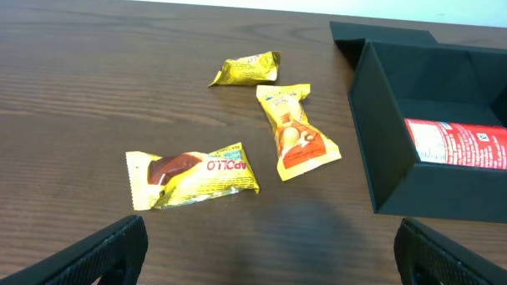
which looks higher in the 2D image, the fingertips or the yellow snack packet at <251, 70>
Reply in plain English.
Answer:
The yellow snack packet at <251, 70> is higher in the 2D image.
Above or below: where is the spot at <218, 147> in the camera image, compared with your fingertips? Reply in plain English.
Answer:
The spot at <218, 147> appears above the fingertips in the camera image.
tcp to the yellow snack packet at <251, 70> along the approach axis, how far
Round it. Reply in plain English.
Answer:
In the gripper's forward direction, the gap from the tips to the yellow snack packet at <251, 70> measures 0.29 m.
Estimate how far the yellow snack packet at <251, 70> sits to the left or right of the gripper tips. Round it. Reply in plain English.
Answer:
The sideways correction needed to align the end effector with the yellow snack packet at <251, 70> is 0.02 m left.
